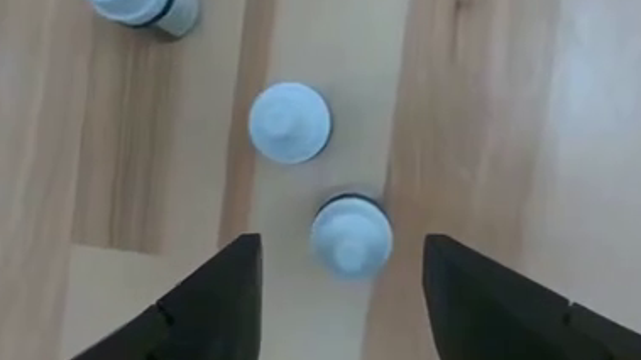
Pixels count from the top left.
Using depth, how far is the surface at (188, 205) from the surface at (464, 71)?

8.4cm

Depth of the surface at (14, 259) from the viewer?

16.0cm

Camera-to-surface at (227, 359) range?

7.4cm

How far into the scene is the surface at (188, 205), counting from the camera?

15.5cm

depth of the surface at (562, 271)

15.0cm

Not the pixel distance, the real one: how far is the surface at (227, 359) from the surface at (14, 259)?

11.7cm

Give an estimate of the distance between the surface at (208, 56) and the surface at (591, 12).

10.2cm

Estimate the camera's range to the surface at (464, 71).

14.8cm

